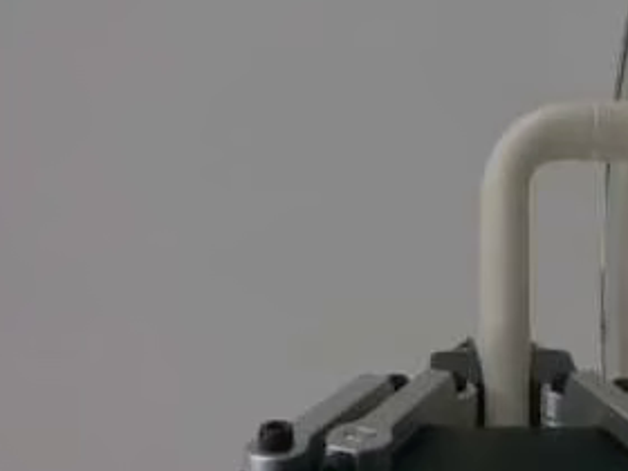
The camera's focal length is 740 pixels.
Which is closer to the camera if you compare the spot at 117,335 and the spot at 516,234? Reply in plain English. Between the spot at 117,335 and the spot at 516,234, the lens is nearest to the spot at 516,234.
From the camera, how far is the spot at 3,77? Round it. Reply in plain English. The spot at 3,77 lies at roughly 58 cm from the camera.
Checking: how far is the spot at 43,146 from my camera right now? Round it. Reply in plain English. The camera sees the spot at 43,146 at a depth of 57 cm.
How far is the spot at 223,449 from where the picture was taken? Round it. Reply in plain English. Along the camera's viewing axis, the spot at 223,449 is 55 cm out.
